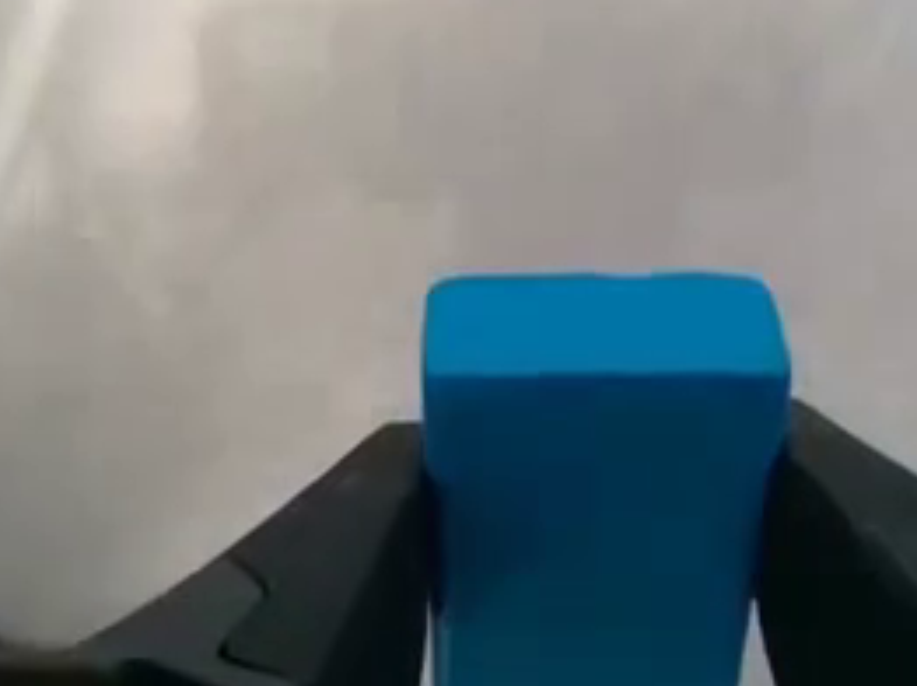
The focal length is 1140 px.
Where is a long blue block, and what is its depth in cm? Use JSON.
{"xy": [610, 379], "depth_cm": 8.5}
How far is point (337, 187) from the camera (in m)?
0.180
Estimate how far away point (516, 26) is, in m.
0.172
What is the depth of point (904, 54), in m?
0.172
